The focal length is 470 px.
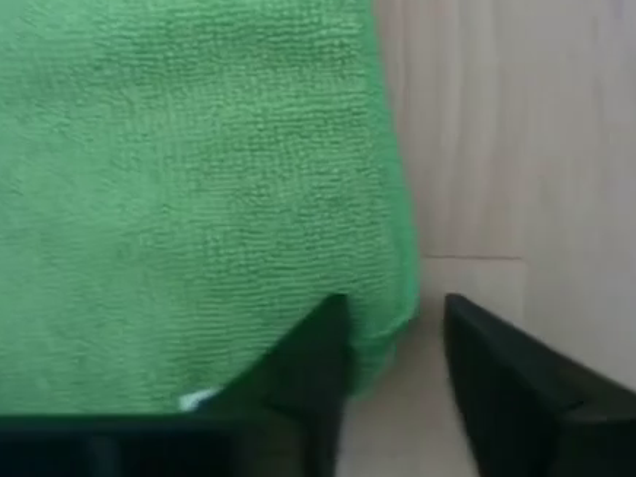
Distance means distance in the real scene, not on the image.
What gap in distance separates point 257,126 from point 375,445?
0.246 ft

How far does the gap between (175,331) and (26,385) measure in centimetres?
3.2

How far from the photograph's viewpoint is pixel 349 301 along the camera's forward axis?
102 millimetres

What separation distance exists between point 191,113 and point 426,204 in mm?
56

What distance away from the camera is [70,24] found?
106mm

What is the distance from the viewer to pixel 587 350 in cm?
10.7

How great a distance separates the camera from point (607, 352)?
107 millimetres

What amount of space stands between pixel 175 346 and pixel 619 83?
12.1cm

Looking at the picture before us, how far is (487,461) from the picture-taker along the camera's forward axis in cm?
7.9

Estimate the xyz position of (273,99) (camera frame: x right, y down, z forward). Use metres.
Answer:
(-0.010, -0.031, 0.105)

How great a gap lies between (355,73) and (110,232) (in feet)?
0.208

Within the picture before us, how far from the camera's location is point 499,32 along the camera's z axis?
4.32 inches

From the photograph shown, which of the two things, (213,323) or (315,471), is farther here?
(213,323)

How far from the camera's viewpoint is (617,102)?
11.0 centimetres

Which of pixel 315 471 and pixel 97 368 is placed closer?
pixel 315 471

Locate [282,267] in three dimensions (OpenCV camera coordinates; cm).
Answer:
(-0.8, 0.6, 10.3)

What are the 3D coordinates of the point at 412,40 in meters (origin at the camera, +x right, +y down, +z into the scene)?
(0.022, -0.047, 0.109)

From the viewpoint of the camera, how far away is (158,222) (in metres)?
0.104

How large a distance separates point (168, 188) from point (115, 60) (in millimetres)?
30

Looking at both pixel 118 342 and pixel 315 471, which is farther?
pixel 118 342

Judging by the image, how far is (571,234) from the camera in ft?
0.355
